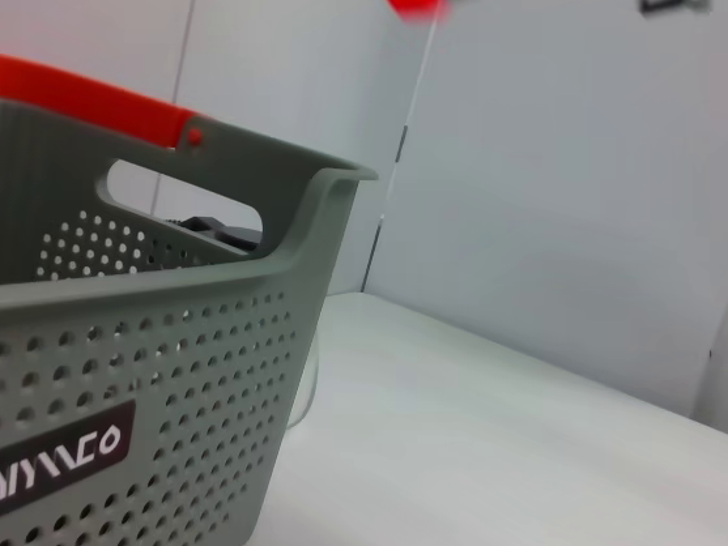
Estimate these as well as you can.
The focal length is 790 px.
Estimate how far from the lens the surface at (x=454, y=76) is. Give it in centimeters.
91.6 centimeters

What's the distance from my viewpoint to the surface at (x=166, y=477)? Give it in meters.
0.288 meters

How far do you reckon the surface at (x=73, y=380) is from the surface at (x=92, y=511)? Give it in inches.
2.1 inches

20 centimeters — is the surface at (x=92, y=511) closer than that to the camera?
no

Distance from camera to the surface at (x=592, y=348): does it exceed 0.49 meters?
yes

